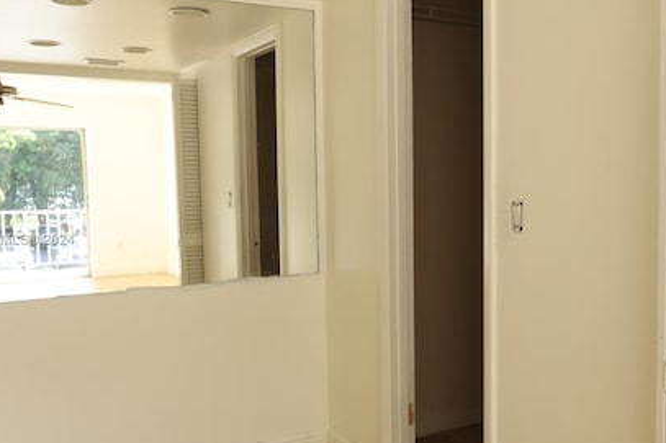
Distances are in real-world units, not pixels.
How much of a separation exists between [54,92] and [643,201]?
92.8 inches

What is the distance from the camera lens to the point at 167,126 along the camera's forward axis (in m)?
3.42

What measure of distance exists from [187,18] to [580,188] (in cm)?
197

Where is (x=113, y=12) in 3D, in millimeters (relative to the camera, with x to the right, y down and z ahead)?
(-902, -865, 3252)

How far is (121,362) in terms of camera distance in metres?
3.33

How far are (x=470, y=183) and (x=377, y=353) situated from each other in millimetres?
1292

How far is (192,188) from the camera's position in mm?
3453

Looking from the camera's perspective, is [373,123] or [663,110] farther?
[373,123]

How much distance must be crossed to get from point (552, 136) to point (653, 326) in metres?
0.65

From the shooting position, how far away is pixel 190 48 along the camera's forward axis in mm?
3435

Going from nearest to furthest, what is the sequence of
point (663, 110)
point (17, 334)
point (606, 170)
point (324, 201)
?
point (663, 110) < point (606, 170) < point (17, 334) < point (324, 201)

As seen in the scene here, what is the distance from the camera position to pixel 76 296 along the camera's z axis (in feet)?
10.6

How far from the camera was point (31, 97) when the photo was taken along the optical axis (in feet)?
10.3

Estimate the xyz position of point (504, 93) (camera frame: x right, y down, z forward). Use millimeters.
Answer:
(563, -418, 2477)

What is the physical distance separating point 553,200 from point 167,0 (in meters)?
1.91

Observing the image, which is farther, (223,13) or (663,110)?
(223,13)

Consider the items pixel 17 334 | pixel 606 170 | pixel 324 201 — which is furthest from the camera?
pixel 324 201

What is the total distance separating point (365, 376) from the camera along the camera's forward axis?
348cm

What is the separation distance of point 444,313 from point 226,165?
149cm

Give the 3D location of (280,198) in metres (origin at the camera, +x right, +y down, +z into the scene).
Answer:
(-0.24, -0.11, 3.61)

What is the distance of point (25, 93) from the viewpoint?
10.3 ft

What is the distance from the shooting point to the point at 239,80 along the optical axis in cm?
351

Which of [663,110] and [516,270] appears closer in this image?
[663,110]
